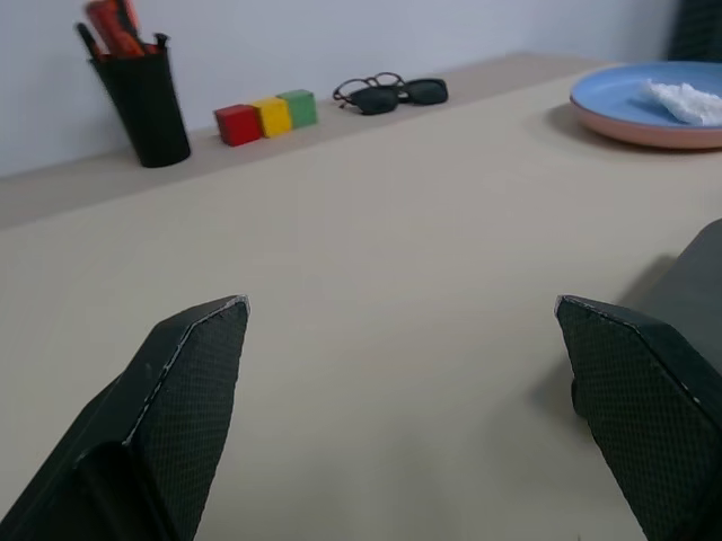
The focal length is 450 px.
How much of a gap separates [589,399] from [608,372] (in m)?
0.010

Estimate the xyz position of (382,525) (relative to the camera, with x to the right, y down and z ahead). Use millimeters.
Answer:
(8, 85, 146)

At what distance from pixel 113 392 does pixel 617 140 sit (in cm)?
48.4

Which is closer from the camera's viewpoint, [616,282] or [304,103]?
[616,282]

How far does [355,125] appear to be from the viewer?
1.851 feet

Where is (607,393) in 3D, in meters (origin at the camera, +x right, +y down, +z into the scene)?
(0.047, 0.023, 0.082)

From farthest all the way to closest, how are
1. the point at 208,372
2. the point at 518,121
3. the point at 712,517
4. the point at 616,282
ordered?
the point at 518,121 > the point at 616,282 > the point at 208,372 > the point at 712,517

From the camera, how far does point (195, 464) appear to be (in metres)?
0.071

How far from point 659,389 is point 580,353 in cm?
2.6

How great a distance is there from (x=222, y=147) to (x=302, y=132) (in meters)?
0.102

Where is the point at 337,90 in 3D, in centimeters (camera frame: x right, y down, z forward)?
(-3.1, -27.1, 66.1)

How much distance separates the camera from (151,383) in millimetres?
63

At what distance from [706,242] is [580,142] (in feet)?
0.770

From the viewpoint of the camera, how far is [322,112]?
0.639 meters

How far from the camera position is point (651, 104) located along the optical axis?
47.7cm

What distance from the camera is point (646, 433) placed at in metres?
0.070

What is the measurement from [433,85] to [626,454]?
61.3 cm

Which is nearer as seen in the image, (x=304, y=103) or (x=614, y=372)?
(x=614, y=372)

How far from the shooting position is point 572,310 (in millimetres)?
96

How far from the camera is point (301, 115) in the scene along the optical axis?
58.3 centimetres

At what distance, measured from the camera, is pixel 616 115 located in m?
0.459

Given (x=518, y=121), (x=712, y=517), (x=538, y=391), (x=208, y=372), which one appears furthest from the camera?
(x=518, y=121)

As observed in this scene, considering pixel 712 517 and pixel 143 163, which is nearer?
pixel 712 517
